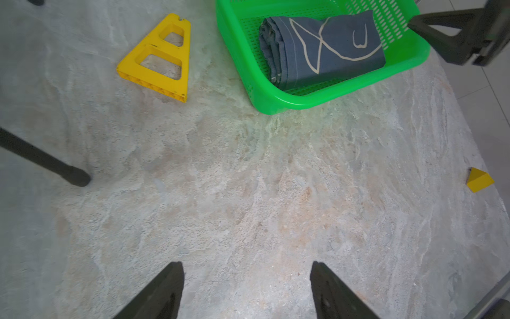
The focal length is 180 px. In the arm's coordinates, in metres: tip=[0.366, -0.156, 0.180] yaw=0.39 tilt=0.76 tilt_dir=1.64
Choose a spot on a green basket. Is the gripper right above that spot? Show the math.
Green basket: at (303, 100)
Where the gripper would land: (217, 232)
Offset right in the image ≈ 0.089 m
Offset up in the image ≈ 0.148 m
Image right, in the arm's axes = (cos(yaw), sin(yaw)) = (cos(0.39), sin(0.39)) = (0.925, 0.380)
Image up, in the arm's axes = (-sin(yaw), cos(yaw)) = (-0.380, 0.925)
Move = offset right × image right + offset up × image up = 0.089 × (0.925, 0.380) + 0.148 × (-0.380, 0.925) = (0.026, 0.171) m
Goal = tip + move = (0.366, -0.156) + (0.026, 0.171) = (0.392, 0.015) m
Distance to move = √(0.026² + 0.171²) = 0.173 m
Lined up (within 0.02 m)? 0.173 ≥ 0.02, so no
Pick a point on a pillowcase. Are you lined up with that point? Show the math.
Pillowcase: at (322, 47)
Where the gripper would land: (217, 232)
Offset right in the image ≈ 0.159 m
Offset up in the image ≈ 0.274 m
Image right, in the arm's axes = (cos(yaw), sin(yaw)) = (cos(0.39), sin(0.39)) = (0.925, 0.380)
Image up, in the arm's axes = (-sin(yaw), cos(yaw)) = (-0.380, 0.925)
Move = offset right × image right + offset up × image up = 0.159 × (0.925, 0.380) + 0.274 × (-0.380, 0.925) = (0.043, 0.314) m
Goal = tip + move = (0.366, -0.156) + (0.043, 0.314) = (0.409, 0.158) m
Distance to move = √(0.043² + 0.314²) = 0.317 m
Lined up (within 0.02 m)? 0.317 ≥ 0.02, so no
